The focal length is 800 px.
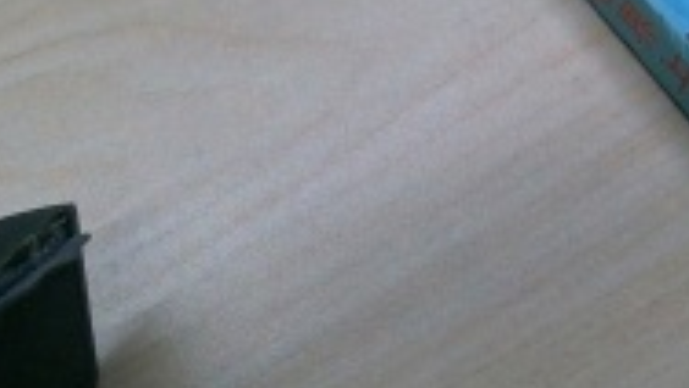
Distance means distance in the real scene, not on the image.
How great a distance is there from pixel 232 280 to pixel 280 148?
0.02 meters

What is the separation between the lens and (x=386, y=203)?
11.1 cm

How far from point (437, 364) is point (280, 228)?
2.8cm

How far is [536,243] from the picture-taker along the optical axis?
106mm

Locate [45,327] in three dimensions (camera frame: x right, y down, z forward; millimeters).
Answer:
(-29, 13, 79)

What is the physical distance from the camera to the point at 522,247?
0.349ft

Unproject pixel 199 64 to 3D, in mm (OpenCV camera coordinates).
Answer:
(-22, -20, 123)

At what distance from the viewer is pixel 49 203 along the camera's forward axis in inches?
4.54

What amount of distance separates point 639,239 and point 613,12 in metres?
0.04

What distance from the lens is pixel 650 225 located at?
0.349 ft

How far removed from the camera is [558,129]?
0.373 ft

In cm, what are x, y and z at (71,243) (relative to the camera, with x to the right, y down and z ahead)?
(-2.8, 0.5, 8.4)

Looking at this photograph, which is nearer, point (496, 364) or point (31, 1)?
point (496, 364)

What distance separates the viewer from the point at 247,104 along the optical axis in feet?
0.39

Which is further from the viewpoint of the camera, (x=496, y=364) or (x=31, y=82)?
(x=31, y=82)

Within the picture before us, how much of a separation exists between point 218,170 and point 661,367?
66 mm

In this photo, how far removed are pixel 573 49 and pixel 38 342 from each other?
0.277 feet

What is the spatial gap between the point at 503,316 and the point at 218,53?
2.32 inches

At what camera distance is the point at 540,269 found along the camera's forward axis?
10.5 cm

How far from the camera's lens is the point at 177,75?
0.12 metres
